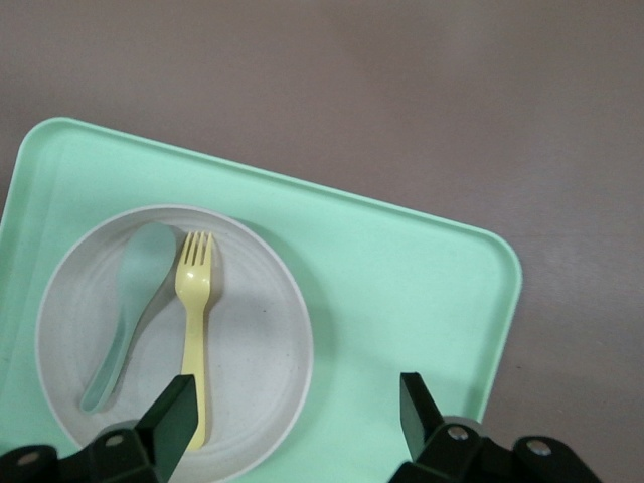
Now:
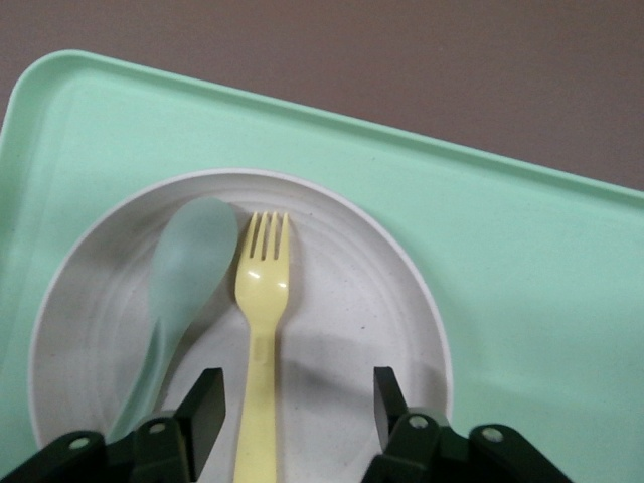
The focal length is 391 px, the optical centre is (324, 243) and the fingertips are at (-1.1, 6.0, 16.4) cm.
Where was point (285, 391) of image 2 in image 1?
[211, 353]
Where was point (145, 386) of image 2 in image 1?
[115, 353]
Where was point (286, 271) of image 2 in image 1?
[209, 272]
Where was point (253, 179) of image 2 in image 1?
[187, 211]
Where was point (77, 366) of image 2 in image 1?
[69, 338]
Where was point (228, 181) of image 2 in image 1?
[170, 212]
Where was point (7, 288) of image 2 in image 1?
[18, 283]
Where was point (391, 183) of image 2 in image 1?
[285, 212]
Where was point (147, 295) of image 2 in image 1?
[116, 289]
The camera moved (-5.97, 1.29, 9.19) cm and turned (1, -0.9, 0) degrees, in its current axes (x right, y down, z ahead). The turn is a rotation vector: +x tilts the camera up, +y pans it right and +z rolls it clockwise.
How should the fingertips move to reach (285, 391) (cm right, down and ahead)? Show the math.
Match in image 1: (211, 353)
Lens distortion: small
With the camera's turn undone = (211, 353) rotated by (-1, 0.9, 0) degrees = (217, 360)
Parallax in x = 217 - 285 = -68 px
Pixels from centre = 217 - 324 = -107 px
Depth = (focal length × move right - pixels from centre × move ahead) / parallax = (391 × (-5.97) - (-107) × 9.19) / (-68) = (-2334.27 - (-983.33)) / (-68) = -1350.94 / (-68) = 19.9 cm
Right of the camera = (x - centre x) × depth / focal length = (285 - 324) × 19.9 / 391 = -2.0 cm
Down from the camera = (y - centre y) × depth / focal length = (391 - 243) × 19.9 / 391 = 7.5 cm
From the fingertips = (right, down, depth) - fingertips = (-2.0, 7.5, 19.9) - (-1.1, 6.0, 16.4) = (-0.9, 1.5, 3.5) cm
Between the fingers? no
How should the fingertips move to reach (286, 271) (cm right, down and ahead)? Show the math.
Match in image 1: (209, 272)
Lens distortion: small
With the camera's turn undone = (209, 272) rotated by (-1, 0.9, 0) degrees = (215, 279)
Parallax in x = 215 - 286 = -71 px
Pixels from centre = 215 - 324 = -109 px
Depth = (focal length × move right - pixels from centre × move ahead) / parallax = (391 × (-5.97) - (-109) × 9.19) / (-71) = (-2334.27 - (-1001.71)) / (-71) = -1332.56 / (-71) = 18.8 cm
Right of the camera = (x - centre x) × depth / focal length = (286 - 324) × 18.8 / 391 = -1.8 cm
Down from the camera = (y - centre y) × depth / focal length = (271 - 243) × 18.8 / 391 = 1.3 cm
From the fingertips = (right, down, depth) - fingertips = (-1.8, 1.3, 18.8) - (-1.1, 6.0, 16.4) = (-0.7, -4.7, 2.4) cm
Between the fingers? no
